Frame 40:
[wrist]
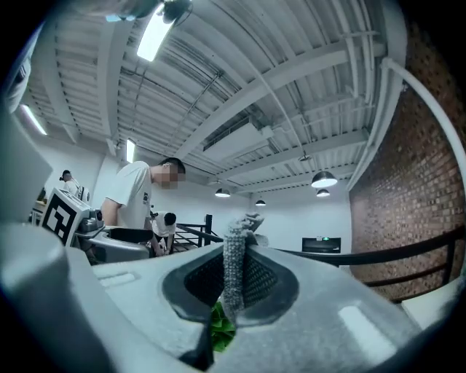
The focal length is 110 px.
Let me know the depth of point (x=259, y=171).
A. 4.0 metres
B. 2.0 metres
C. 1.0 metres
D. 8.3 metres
A
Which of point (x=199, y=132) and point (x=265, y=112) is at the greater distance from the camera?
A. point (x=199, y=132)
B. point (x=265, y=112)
A
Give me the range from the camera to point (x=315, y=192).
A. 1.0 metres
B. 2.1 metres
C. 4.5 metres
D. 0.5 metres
C
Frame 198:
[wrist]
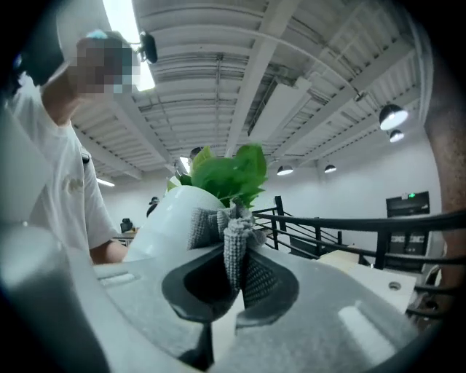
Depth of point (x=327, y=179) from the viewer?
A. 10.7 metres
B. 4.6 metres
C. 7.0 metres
B
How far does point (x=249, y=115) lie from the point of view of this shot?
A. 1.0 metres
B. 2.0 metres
B
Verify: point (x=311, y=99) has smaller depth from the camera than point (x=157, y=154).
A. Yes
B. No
A
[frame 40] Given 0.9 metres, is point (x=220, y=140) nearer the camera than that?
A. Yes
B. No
B
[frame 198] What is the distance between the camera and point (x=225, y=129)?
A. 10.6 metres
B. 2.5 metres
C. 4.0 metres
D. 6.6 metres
B
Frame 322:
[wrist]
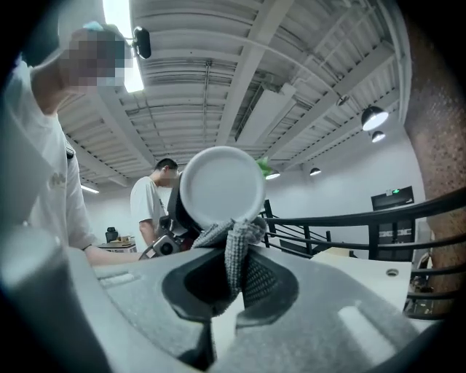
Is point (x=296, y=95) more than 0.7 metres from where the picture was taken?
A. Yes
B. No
A
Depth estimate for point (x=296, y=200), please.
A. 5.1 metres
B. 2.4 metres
A
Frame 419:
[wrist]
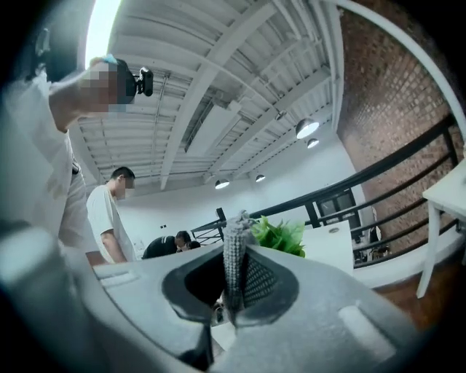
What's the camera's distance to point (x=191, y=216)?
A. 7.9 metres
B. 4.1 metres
B
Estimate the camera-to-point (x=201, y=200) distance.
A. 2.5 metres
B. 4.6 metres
B
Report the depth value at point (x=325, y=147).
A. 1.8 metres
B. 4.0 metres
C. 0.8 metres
B
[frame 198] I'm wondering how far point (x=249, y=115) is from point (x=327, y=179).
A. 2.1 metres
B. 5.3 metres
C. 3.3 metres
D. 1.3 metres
B
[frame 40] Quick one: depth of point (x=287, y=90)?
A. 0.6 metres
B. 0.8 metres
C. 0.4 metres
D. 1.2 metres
D
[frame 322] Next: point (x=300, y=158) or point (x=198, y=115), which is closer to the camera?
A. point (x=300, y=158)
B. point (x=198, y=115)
B
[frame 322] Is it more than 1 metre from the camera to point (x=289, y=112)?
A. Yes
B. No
A
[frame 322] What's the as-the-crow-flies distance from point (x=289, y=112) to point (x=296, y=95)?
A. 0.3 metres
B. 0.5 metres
B
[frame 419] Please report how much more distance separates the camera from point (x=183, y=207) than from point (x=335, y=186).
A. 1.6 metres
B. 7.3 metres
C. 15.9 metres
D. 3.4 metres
D
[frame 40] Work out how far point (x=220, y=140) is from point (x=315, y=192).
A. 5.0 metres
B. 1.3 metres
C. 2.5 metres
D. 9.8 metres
A
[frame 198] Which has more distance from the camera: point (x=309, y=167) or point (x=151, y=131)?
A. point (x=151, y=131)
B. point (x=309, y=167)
B
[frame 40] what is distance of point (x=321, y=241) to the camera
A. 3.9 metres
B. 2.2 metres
A
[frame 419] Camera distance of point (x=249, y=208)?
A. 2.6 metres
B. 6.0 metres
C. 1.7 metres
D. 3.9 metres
B
